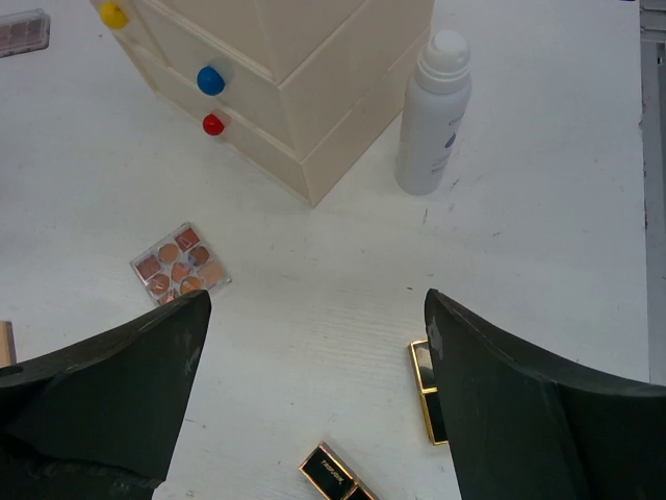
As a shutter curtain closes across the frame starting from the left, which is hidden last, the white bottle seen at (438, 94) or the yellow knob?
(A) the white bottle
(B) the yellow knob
A
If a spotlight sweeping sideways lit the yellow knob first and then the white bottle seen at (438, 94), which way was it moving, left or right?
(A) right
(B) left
A
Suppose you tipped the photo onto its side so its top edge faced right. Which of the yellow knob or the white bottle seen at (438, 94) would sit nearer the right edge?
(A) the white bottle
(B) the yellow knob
B
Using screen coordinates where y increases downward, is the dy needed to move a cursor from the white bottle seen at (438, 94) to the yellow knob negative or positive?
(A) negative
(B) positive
A
